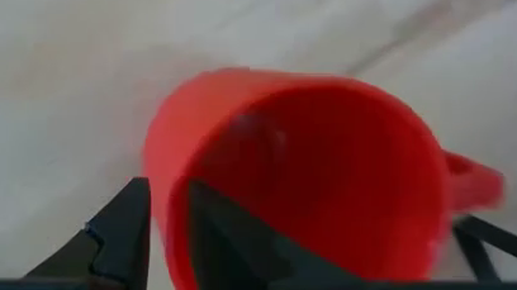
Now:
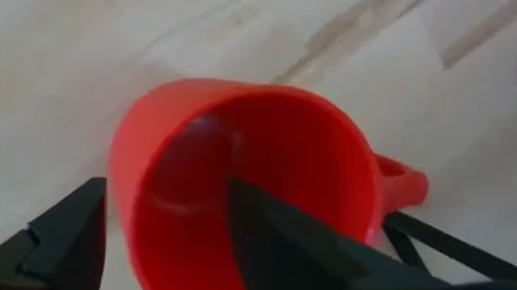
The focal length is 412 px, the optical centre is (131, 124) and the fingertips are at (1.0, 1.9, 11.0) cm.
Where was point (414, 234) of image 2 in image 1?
[487, 239]
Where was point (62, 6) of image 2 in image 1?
out of view
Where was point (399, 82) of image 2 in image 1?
[489, 79]
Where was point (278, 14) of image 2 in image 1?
out of view
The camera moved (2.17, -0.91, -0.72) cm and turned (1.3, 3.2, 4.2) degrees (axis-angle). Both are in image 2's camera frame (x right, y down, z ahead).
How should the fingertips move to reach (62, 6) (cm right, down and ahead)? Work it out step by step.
In image 1: out of view, so can't triangulate
Estimated depth ≈ 20.2 cm
Right of the camera = (x − centre x) × depth ÷ focal length = (62 − 131) × 20.2 ÷ 412 = -3.4 cm
Down from the camera = (y − centre y) × depth ÷ focal length = (6 − 124) × 20.2 ÷ 412 = -5.8 cm
From the fingertips = (right, down, depth) − fingertips = (-3.4, -5.8, 20.2) − (1.0, 1.9, 11.0) = (-4.4, -7.7, 9.2) cm
Between the fingers? no
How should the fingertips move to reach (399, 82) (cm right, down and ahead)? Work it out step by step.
In image 1: (489, 79)
Lens distortion: small
Corrected for the turn = (489, 79) rotated by (-1.3, -3.2, -4.2) degrees = (446, 66)
Parallax in x = 446 − 399 = 47 px
Pixels from centre = 446 − 131 = 315 px
Depth = (focal length × move right − pixels from centre × move ahead) ÷ parallax = (412 × 2.17 − 315 × (-0.72)) ÷ 47 = (894.04 − (-226.8)) ÷ 47 = 1120.84 ÷ 47 = 23.8 cm
Right of the camera ≈ 15.7 cm
Down from the camera ≈ -2.4 cm
From the fingertips = (right, down, depth) − fingertips = (15.7, -2.4, 23.8) − (1.0, 1.9, 11.0) = (14.7, -4.3, 12.8) cm
Between the fingers? no
